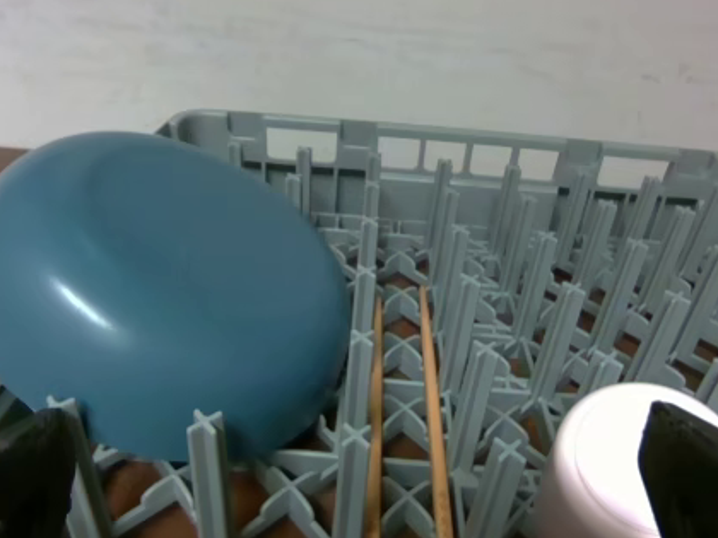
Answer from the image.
From the viewpoint of this shot, is the point at 93,207 under 14 cm away?
=> nope
How distant is the point at 252,287 from the point at 394,296? Answer in a sentence.
=> That's roughly 14.9 cm.
What distance separates the point at 400,229 from the camera? Answer in a sentence.
=> It's 48.4 cm away.
Is it the point at 394,296 or the point at 252,287 that's closer to the camera? Answer in a sentence.
=> The point at 252,287 is nearer.
Is the camera more than 38 cm away from the point at 151,111?
=> yep
Tell me which of the point at 40,161 and the point at 385,101 sits nearer to the lens. Answer in a sentence.
=> That's the point at 40,161.
